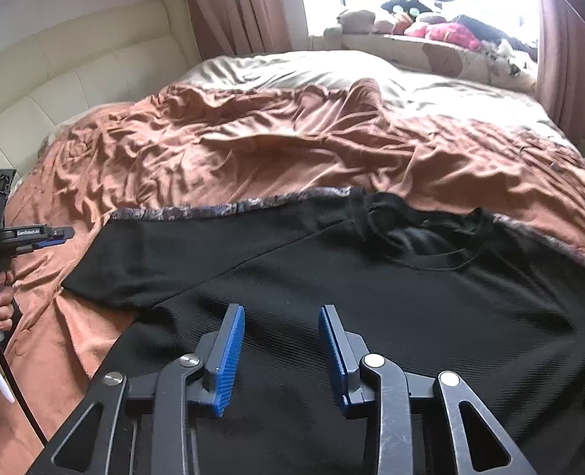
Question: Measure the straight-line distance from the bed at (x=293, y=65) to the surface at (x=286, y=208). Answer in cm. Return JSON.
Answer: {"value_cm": 58.7}

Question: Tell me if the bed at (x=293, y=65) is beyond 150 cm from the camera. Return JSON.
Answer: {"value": false}

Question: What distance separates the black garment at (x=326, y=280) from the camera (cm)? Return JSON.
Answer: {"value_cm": 19.0}

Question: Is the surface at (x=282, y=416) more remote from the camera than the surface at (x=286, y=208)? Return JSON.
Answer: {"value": false}

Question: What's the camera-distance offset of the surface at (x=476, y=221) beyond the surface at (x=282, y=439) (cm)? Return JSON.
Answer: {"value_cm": 9.4}

